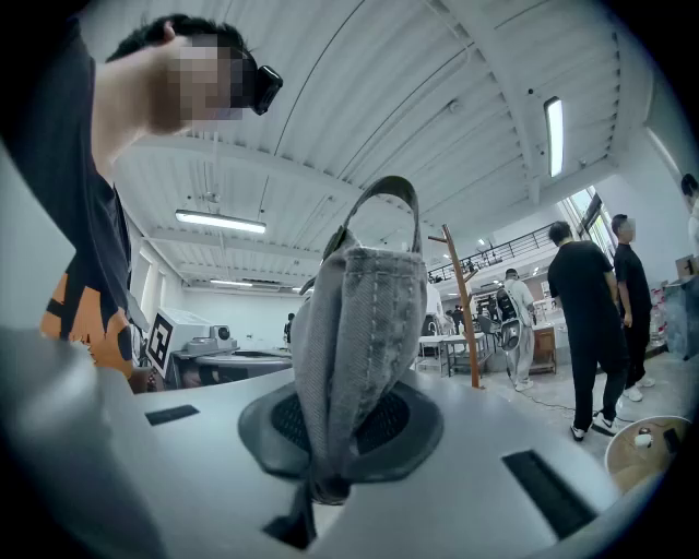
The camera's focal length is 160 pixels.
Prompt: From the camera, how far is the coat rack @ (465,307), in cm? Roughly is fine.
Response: About 66 cm from the camera.

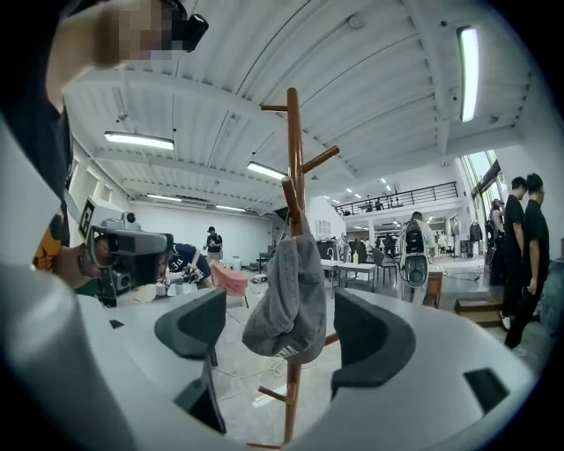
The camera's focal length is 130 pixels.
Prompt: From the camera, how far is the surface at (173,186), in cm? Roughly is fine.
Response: About 355 cm from the camera.

